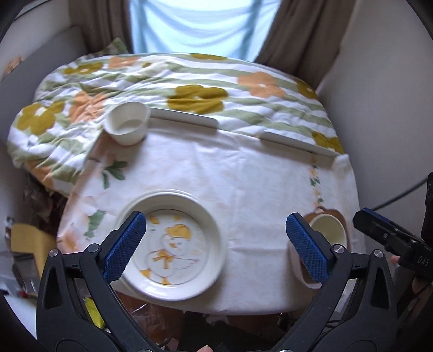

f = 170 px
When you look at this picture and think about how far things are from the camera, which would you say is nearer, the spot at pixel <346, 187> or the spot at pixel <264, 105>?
The spot at pixel <346, 187>, by the look of it.

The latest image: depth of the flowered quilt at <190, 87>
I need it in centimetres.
Its depth is about 76.3 centimeters.

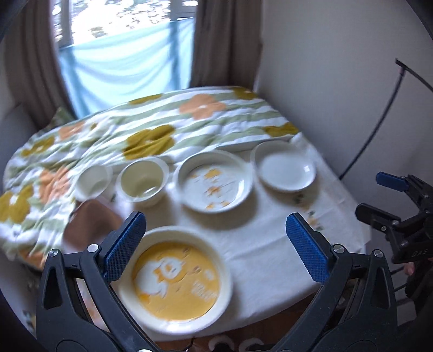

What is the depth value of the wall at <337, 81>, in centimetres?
Maybe 60.2 centimeters.

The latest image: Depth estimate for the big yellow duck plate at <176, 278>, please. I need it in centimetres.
Approximately 23.9 centimeters.

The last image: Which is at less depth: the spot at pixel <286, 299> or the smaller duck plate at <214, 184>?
It's the spot at pixel <286, 299>.

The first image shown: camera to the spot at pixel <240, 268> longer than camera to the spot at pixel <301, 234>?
Yes.

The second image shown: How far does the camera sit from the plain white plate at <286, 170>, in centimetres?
Approximately 43.5 centimeters.

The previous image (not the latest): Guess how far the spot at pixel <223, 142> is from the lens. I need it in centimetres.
About 38.6 centimeters.

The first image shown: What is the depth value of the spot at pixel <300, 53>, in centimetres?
The spot at pixel <300, 53> sits about 96.4 centimeters away.

